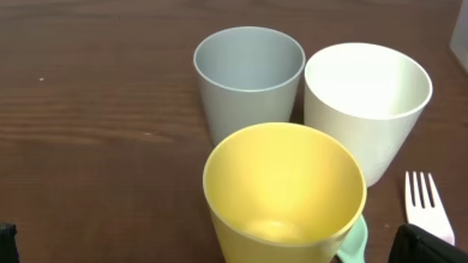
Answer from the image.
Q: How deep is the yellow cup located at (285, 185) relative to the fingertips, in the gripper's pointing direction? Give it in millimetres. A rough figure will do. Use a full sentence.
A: Measured along the approach axis, the fingertips are short of the yellow cup located at (285, 185) by 122 mm.
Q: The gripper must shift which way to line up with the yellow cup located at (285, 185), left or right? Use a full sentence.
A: To grasp the yellow cup located at (285, 185), the jaws have to slide right.
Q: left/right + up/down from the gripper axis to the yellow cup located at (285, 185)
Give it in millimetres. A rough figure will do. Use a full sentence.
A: The sideways and vertical offset from the gripper's axis to the yellow cup located at (285, 185) is 54 mm right and 75 mm down.
